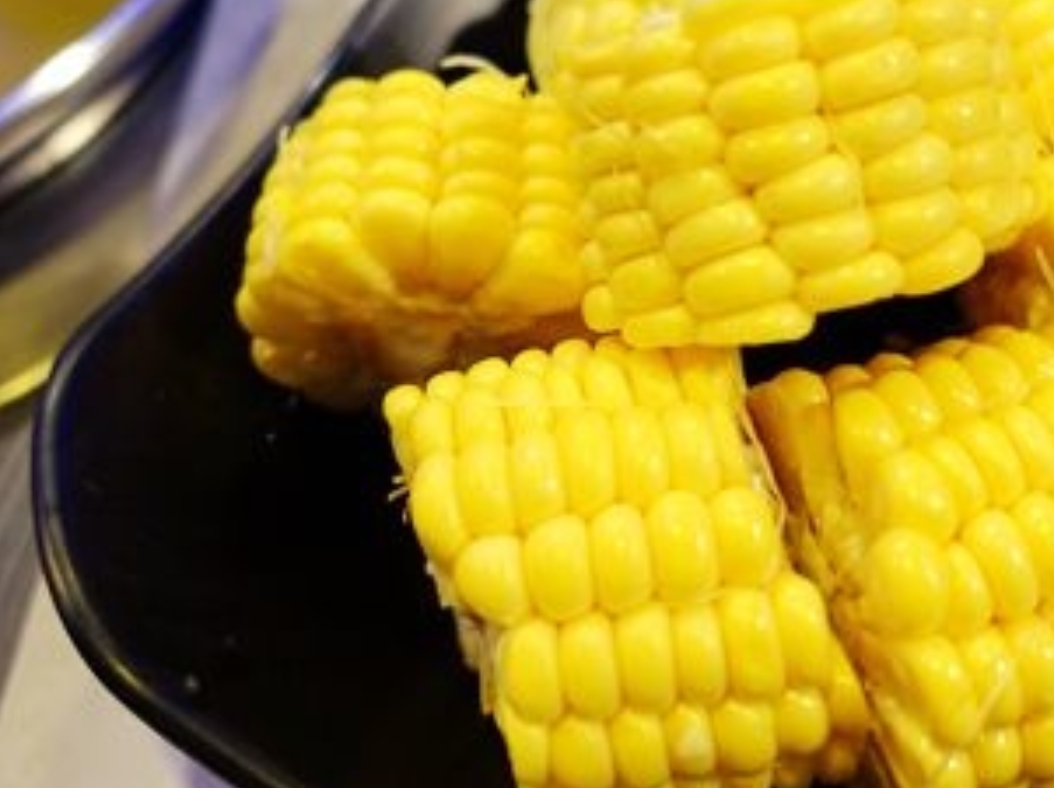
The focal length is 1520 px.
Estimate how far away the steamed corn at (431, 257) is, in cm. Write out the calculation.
Edges: (245, 239), (584, 239)
Real size ~ 4.5 cm
Size in pixels = 584 - 245 = 339 px
Distance from the camera = focal length * real size / size in pixels = 1520 * 4.5 / 339 = 20.2 cm
